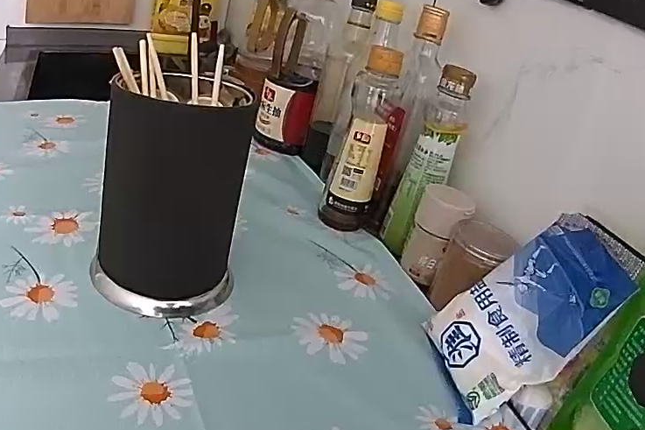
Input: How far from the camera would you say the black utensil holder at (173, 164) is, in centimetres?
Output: The camera is 34.7 centimetres from the black utensil holder at (173, 164).
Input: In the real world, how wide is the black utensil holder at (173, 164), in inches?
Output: Probably around 3.9 inches.
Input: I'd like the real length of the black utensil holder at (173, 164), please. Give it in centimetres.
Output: 19.3 centimetres or so.
